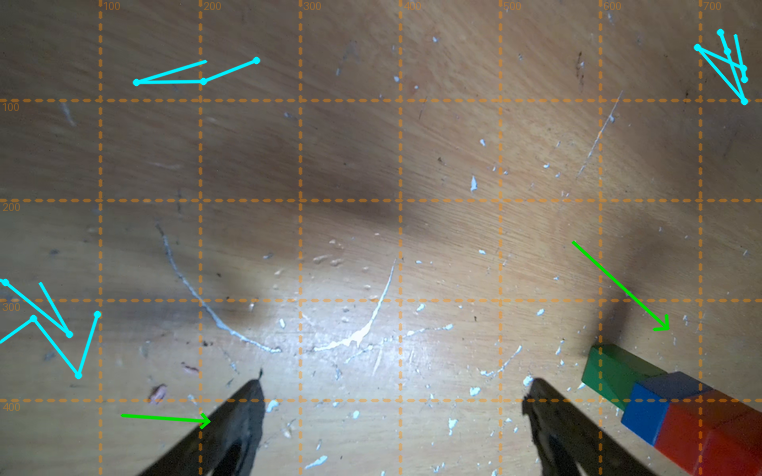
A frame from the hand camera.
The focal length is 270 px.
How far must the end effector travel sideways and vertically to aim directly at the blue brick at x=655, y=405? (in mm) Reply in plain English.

Roughly 175 mm right and 82 mm down.

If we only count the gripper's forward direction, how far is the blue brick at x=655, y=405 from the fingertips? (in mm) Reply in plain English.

48 mm in the pointing direction.

